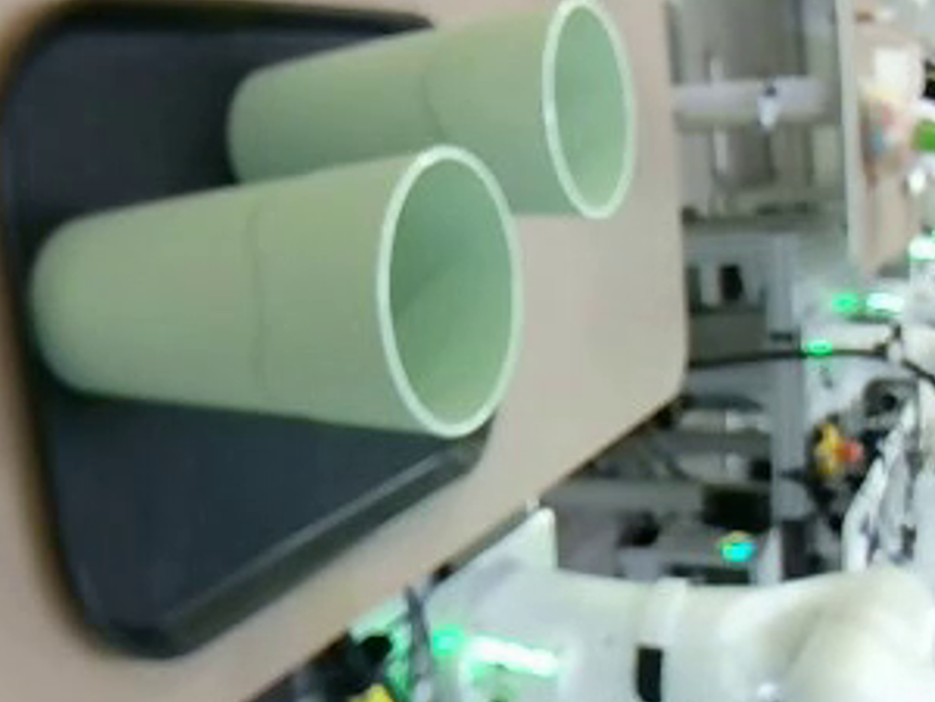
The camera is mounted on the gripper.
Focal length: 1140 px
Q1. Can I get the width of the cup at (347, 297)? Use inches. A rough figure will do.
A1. Maybe 3 inches.

